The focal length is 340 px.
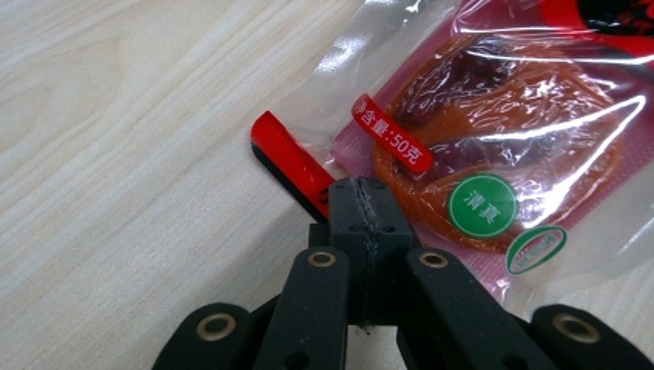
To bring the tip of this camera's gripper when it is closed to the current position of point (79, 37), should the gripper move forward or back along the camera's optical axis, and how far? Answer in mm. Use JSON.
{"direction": "forward", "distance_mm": 18}

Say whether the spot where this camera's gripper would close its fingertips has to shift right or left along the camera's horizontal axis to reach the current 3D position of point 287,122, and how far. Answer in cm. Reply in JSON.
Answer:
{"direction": "left", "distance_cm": 2.5}

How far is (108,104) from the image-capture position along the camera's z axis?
0.124 meters

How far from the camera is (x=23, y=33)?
130 millimetres

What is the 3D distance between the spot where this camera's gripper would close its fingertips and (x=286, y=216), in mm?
24

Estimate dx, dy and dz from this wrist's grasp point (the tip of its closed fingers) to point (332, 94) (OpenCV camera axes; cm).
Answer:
(-0.8, -4.3, 1.8)

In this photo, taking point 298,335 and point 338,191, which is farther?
point 338,191

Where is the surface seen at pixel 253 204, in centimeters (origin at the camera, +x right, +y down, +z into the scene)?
(-2.6, 0.7, 11.7)

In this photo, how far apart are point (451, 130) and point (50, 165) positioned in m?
0.133

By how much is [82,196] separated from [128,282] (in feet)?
0.114

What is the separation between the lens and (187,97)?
0.127 metres

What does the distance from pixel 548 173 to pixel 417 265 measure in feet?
0.164

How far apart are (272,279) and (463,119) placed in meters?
0.076

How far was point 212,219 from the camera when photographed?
114mm

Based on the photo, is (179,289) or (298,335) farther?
(179,289)

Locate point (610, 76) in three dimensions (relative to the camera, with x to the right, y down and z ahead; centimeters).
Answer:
(7.7, -3.0, 9.0)

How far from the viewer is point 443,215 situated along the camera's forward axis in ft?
0.290

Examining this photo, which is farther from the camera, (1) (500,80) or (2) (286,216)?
(2) (286,216)

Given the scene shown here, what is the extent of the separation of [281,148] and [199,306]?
58 millimetres

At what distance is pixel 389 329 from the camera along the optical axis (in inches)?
3.92

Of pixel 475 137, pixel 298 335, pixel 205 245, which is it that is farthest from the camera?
pixel 205 245

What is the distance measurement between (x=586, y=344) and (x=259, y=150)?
101mm

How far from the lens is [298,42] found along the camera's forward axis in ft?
0.454

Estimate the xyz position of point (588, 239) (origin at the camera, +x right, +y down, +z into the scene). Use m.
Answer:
(0.095, 0.020, 0.121)

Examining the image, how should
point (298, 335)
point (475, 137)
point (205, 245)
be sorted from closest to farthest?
point (298, 335) → point (475, 137) → point (205, 245)

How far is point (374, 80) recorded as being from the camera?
0.117m

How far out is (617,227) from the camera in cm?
12.3
